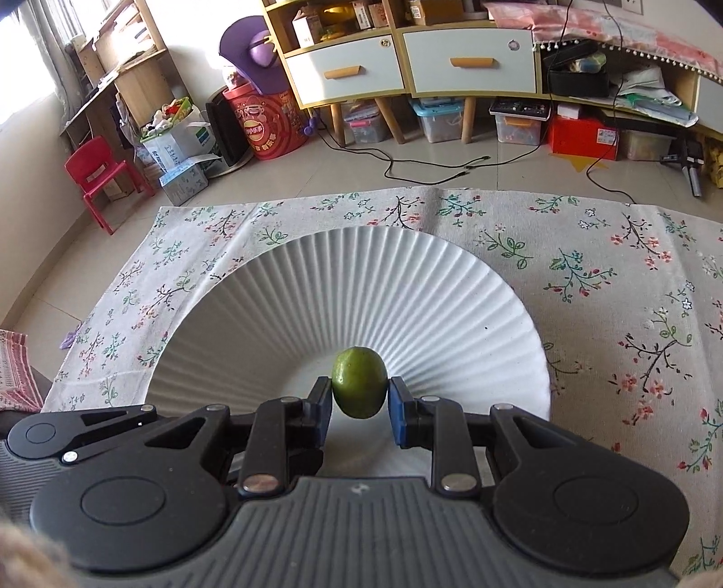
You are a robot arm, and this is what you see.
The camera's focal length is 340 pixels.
Give me the range from the camera to the flowered tablecloth at (610, 281). Give it in inches. Format: JSON
Answer: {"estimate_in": 7.0}
How distant is the lighter green oval fruit at (359, 382) from the flowered tablecloth at (610, 281), in inches? Format: JSON
Answer: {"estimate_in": 7.1}
Find the distance between the point at (622, 310) and the camera. Give it in inches. Format: JSON
Answer: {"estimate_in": 6.5}
Pick the nearer of the point at (439, 182) and the lighter green oval fruit at (359, 382). Format: JSON
Answer: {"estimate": "lighter green oval fruit at (359, 382)"}
Is it the case that the point at (494, 402) is closer to the camera than the point at (517, 57)? Format: JSON
Answer: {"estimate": true}
Roughly how far is the point at (284, 209) from the point at (494, 402) in the actual scene, in inches? Format: JSON
Answer: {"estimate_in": 10.7}
